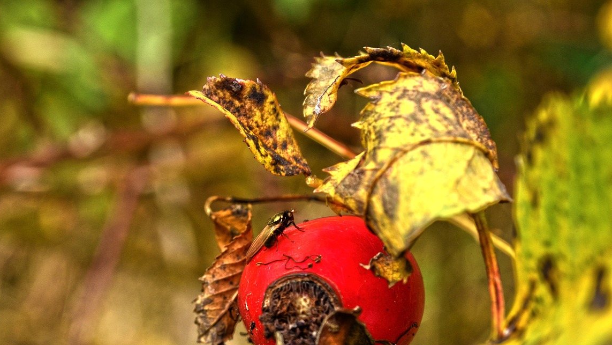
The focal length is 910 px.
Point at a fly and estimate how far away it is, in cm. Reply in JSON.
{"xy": [271, 233], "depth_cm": 10.0}
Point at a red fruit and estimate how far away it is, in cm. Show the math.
Pixel: (326, 287)
Endpoints: (240, 285), (423, 292)
Apparent size = sqrt((423 - 240)**2 + (292 - 285)**2) = 183 px
Physical size ~ 2.0 cm
Depth = focal length * physical size / apparent size = 910 * 2.0 / 183 = 9.9 cm
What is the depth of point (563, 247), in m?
0.083
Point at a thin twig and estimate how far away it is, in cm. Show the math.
Pixel: (289, 117)
Endpoints: (129, 95), (355, 154)
Apparent size = sqrt((355 - 129)**2 + (154 - 95)**2) = 234 px
Physical size ~ 2.9 cm
Depth = focal length * physical size / apparent size = 910 * 2.9 / 234 = 11.3 cm
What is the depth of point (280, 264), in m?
0.098
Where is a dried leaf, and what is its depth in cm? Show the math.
Pixel: (416, 159)
Endpoints: (367, 221), (465, 98)
Apparent size = sqrt((465 - 367)**2 + (221 - 98)**2) = 157 px
Physical size ~ 1.5 cm
Depth = focal length * physical size / apparent size = 910 * 1.5 / 157 = 8.7 cm
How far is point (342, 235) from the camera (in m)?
0.098
